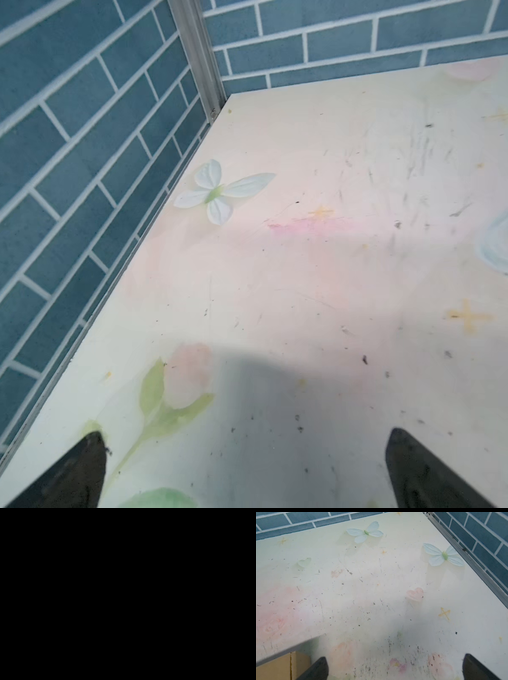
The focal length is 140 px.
Tell me how far into the scene the paper box at pixel column 259, row 677 sits, measured from the camera. (Unit: m)
0.185

Need to align with the paper box at pixel column 259, row 677: what's my horizontal and vertical correction, in m?
0.182 left, 0.102 down

